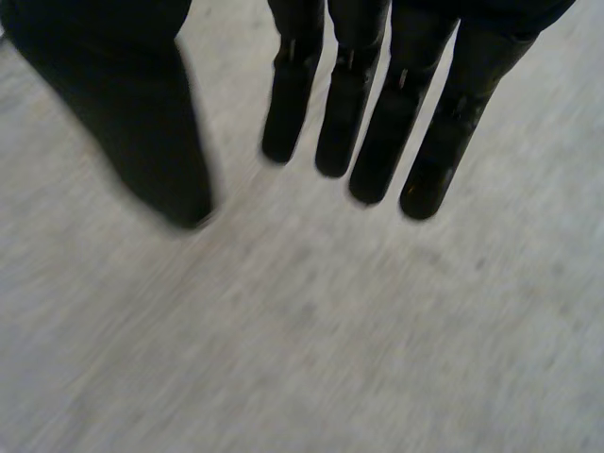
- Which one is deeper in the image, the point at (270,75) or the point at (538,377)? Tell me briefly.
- The farther one is the point at (270,75).
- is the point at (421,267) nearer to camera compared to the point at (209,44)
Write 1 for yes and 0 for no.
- 1
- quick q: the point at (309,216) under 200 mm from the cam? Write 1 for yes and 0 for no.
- 0
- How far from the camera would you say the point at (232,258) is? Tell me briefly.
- Maybe 559 mm.
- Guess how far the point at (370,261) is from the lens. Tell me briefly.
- About 543 mm.
